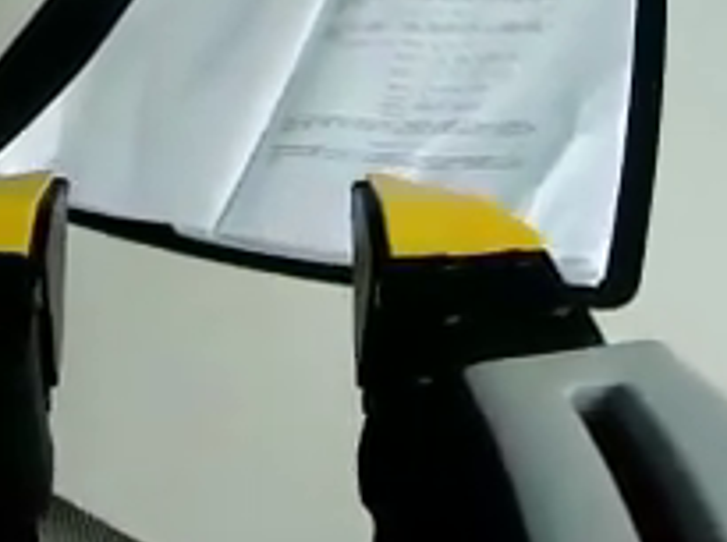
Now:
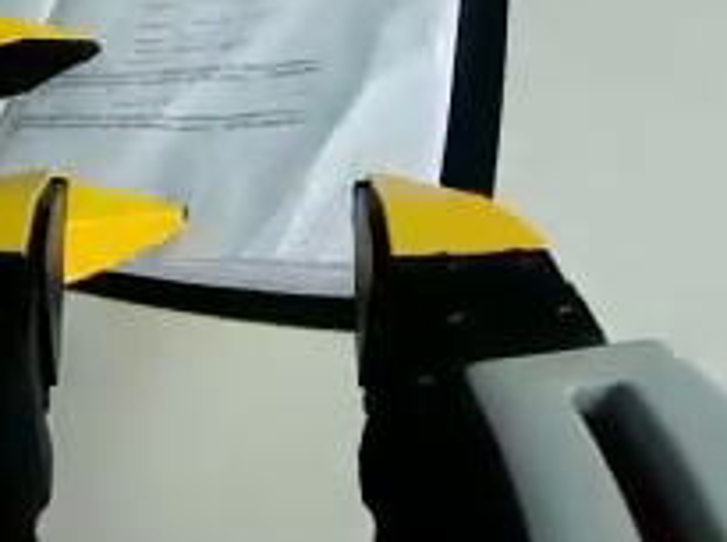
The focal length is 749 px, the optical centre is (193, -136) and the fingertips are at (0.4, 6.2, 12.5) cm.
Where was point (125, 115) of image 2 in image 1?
[381, 152]
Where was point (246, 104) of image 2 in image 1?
[479, 151]
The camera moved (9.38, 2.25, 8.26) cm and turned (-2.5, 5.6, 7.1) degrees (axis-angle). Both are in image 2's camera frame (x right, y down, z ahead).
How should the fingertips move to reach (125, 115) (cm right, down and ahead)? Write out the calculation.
In image 1: (381, 152)
Lens distortion: too large to triangulate
Estimated depth: about 25.3 cm
Right of the camera: about -2.4 cm
Down from the camera: about 8.8 cm
From the fingertips = (right, down, depth) - fingertips = (-2.4, 8.8, 25.3) - (0.4, 6.2, 12.5) = (-2.8, 2.6, 12.8) cm
Would the fingertips close on that exact spot? no
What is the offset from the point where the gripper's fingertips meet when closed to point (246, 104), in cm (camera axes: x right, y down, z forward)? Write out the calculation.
In image 1: (479, 151)
Lens distortion: too large to triangulate
Estimated depth: about 22.7 cm
Right of the camera: about 1.7 cm
Down from the camera: about 7.6 cm
From the fingertips = (right, down, depth) - fingertips = (1.7, 7.6, 22.7) - (0.4, 6.2, 12.5) = (1.3, 1.4, 10.2) cm
Would the fingertips close on that exact spot? no
